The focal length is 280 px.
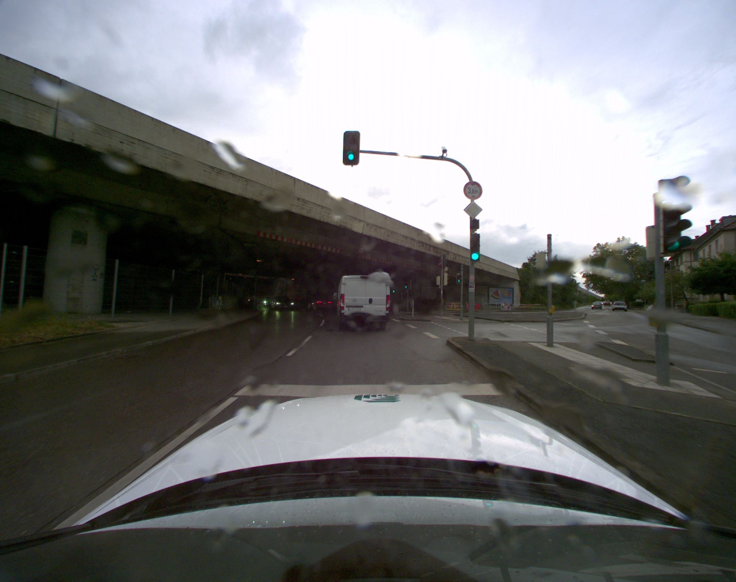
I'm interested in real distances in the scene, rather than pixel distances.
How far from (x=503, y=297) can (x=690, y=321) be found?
26.1 metres

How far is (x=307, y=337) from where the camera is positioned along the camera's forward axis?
9.09 metres

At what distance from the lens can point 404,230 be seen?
20.4 m

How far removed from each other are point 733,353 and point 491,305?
36.2m

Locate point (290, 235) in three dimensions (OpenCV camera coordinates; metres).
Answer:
(-4.92, -3.19, 16.43)

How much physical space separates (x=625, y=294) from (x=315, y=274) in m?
86.8

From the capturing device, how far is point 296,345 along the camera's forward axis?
7.79 meters

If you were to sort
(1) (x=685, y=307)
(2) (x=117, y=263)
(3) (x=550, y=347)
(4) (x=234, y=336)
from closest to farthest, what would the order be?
1. (3) (x=550, y=347)
2. (4) (x=234, y=336)
3. (2) (x=117, y=263)
4. (1) (x=685, y=307)

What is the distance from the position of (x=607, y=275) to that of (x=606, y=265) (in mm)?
2541

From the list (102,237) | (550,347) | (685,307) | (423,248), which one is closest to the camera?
(550,347)

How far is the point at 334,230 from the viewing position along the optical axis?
17.1 metres

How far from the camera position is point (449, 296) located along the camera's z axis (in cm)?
4393

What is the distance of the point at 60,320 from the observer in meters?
7.66

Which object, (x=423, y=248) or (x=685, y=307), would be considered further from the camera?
(x=685, y=307)

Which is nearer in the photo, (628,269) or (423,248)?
(423,248)

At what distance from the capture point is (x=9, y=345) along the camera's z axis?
243 inches

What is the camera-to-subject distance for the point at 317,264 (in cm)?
2677

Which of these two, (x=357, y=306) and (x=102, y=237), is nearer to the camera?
(x=357, y=306)

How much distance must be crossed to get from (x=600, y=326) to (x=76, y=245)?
77.1 ft

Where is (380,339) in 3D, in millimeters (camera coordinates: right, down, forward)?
(246, 1580, 8763)

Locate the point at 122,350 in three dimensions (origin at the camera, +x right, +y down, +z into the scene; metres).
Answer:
(-6.08, 1.46, 6.68)

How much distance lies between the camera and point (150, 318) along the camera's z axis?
36.9ft

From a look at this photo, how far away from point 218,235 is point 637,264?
283 feet
